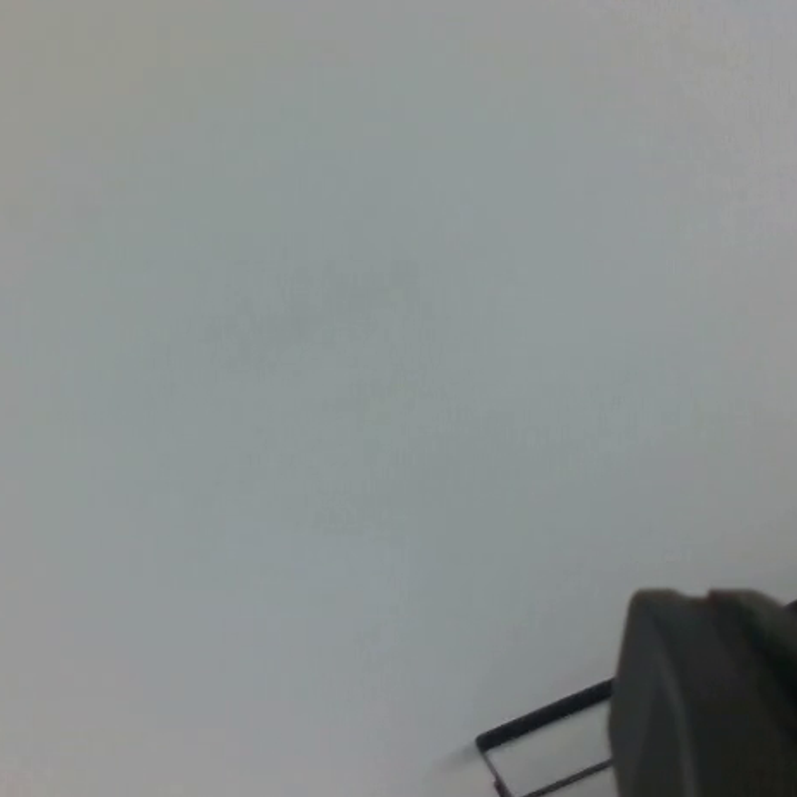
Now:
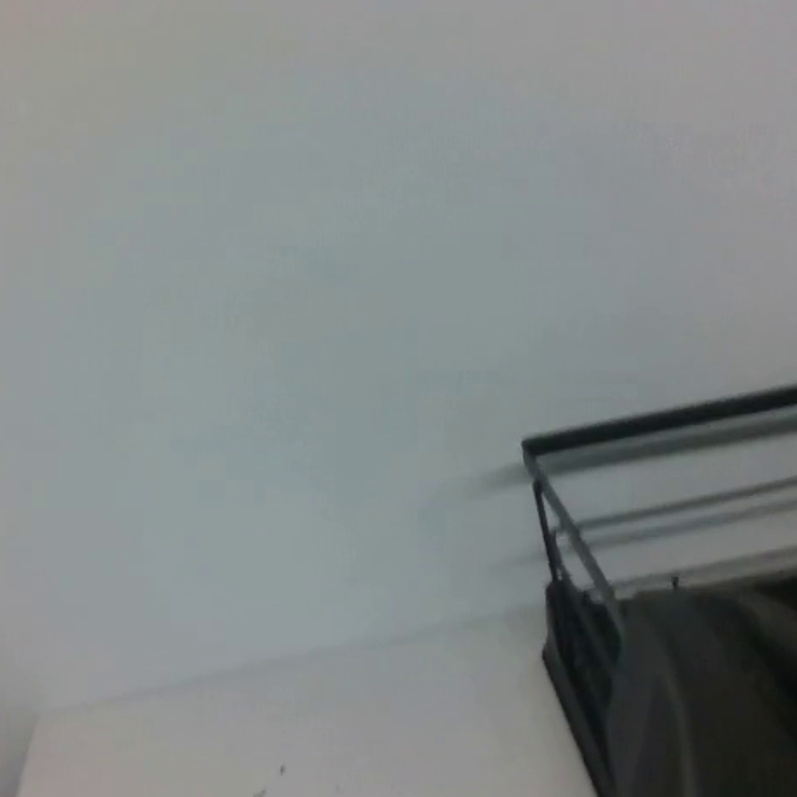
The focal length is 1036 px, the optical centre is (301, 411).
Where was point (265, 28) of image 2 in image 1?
[177, 487]
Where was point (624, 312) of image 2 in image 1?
[519, 620]
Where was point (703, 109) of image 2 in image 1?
[544, 461]
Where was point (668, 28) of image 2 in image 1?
[502, 413]
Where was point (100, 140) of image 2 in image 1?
[53, 600]
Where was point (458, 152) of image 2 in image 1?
[355, 537]
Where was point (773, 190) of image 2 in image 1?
[616, 504]
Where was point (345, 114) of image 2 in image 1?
[255, 532]
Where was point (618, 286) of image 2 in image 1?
[510, 602]
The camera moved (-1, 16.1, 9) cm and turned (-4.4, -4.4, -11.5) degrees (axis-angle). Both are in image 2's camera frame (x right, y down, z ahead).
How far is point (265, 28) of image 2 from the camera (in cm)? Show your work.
Match in image 1: (177, 487)
Lens distortion: small
Corrected for the turn = (177, 487) rotated by (4.4, 4.4, 11.5) degrees = (252, 389)
Shift in y = 389 - 28 = 361 px
Pixels from centre = 389 - 411 = -22 px
Depth = (focal length · move down - pixels from centre · move ahead) / shift = (1036 · 16.1 - (-22) · 9) / 361 = (16679.6 - (-198)) / 361 = 16877.6 / 361 = 46.8 cm
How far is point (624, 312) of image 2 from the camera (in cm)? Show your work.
Match in image 1: (519, 620)
Lens distortion: small
Corrected for the turn = (519, 620) rotated by (4.4, 4.4, 11.5) degrees = (561, 589)
Shift in y = 589 - 312 = 277 px
Pixels from centre = 589 - 411 = 178 px
Depth = (focal length · move down - pixels from centre · move ahead) / shift = (1036 · 16.1 - 178 · 9) / 277 = (16679.6 - 1602) / 277 = 15077.6 / 277 = 54.4 cm
